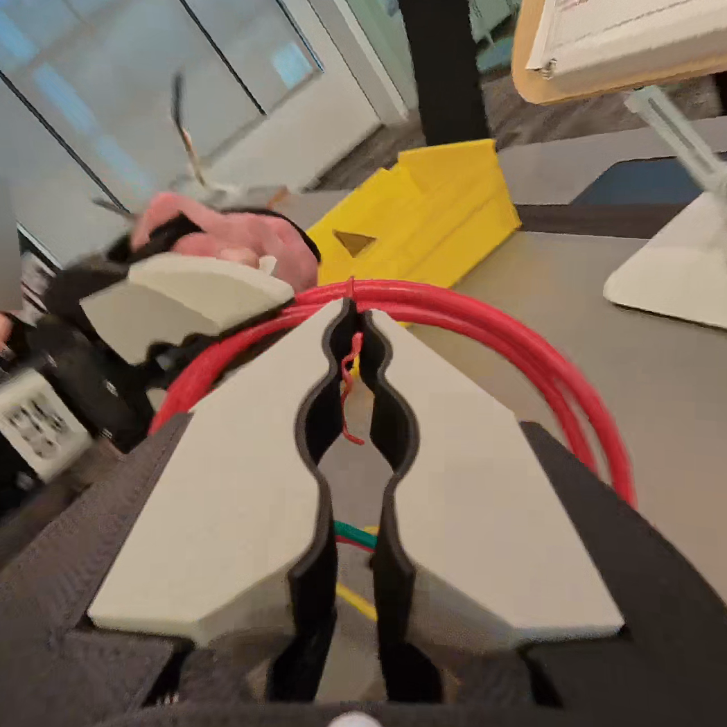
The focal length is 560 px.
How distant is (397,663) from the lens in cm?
30.7

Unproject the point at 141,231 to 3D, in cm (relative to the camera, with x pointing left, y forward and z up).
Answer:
(8.5, 21.2, 5.0)

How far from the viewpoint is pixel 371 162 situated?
479.1 cm

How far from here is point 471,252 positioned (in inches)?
24.31

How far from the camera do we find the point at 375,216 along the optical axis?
77.1cm

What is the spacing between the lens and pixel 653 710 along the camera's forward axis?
0.06 meters

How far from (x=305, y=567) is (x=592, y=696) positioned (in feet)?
0.11

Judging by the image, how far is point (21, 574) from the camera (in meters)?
0.07

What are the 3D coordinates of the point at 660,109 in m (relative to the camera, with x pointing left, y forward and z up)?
(-0.199, 0.379, 0.171)

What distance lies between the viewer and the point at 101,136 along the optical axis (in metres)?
4.65

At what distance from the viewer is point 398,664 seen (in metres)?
0.31

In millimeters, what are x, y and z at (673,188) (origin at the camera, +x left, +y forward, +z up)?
(-283, 517, 160)

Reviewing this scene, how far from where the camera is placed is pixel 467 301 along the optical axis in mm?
150
